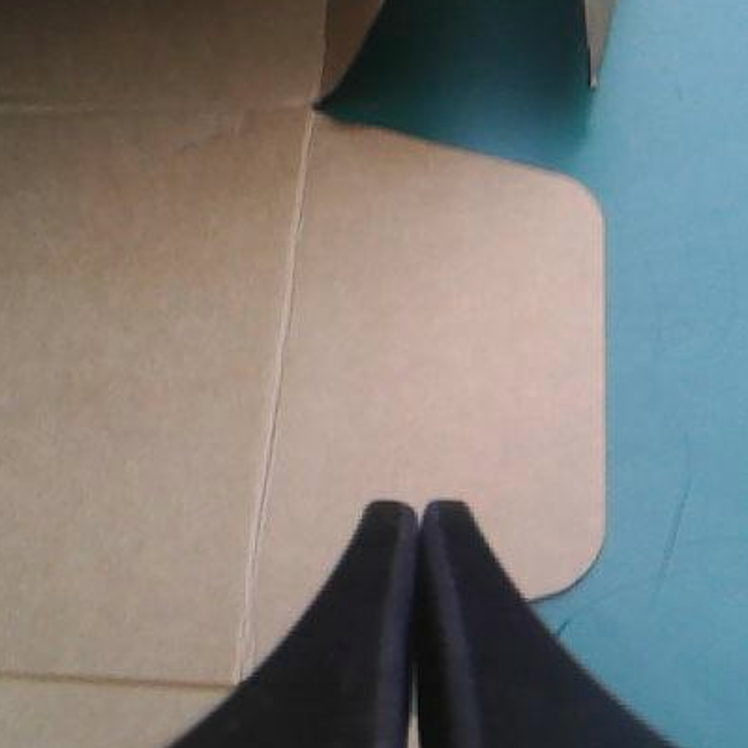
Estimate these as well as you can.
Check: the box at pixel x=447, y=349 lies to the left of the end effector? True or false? false
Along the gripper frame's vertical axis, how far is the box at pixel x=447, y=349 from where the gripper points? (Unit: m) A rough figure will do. Move 0.03 meters down.
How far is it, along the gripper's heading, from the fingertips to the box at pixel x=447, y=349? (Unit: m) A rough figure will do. Around 0.15 meters to go.
